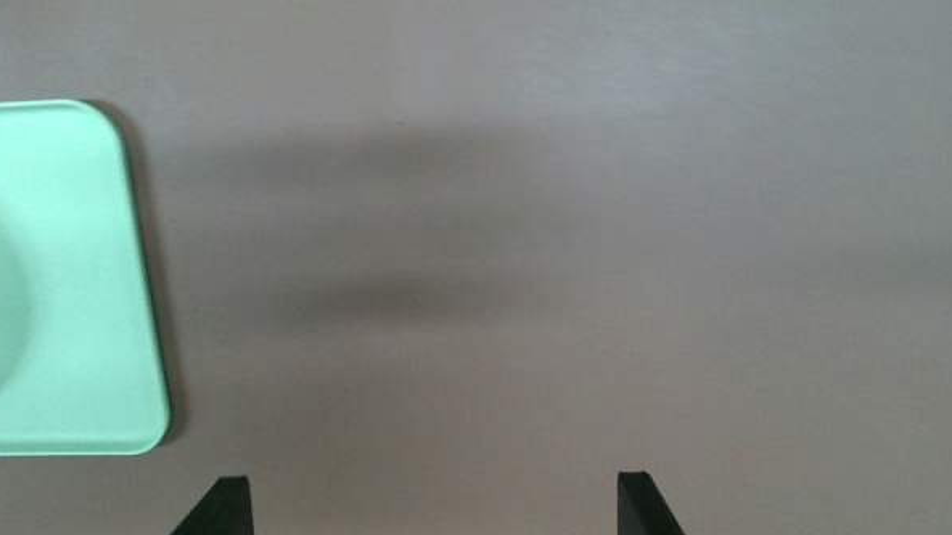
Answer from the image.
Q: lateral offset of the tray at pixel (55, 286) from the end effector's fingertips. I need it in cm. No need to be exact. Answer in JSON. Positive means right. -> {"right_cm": -30}
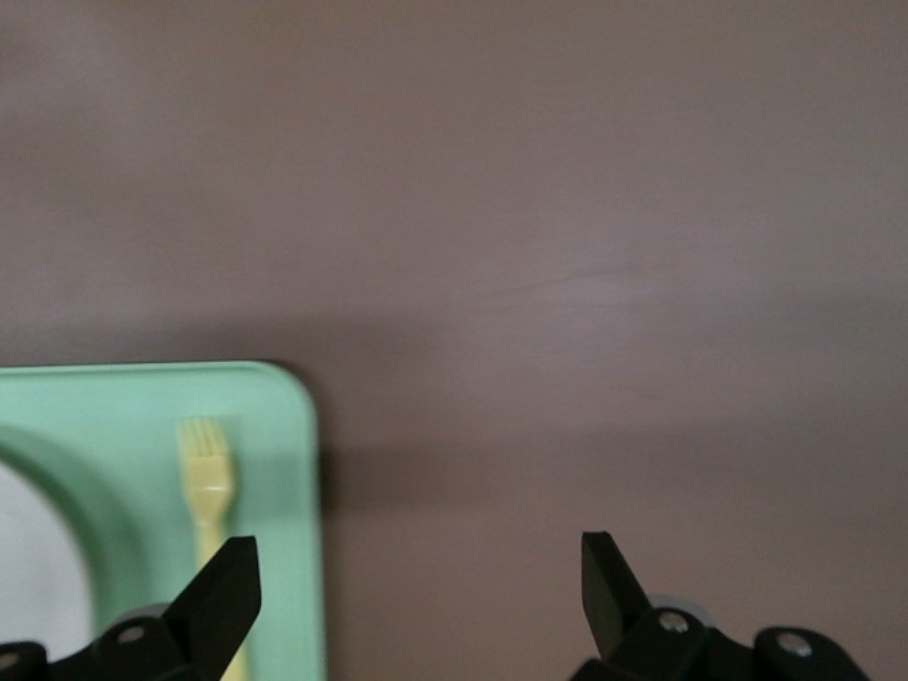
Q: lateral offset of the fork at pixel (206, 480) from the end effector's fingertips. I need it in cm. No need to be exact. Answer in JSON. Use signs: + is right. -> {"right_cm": -13}
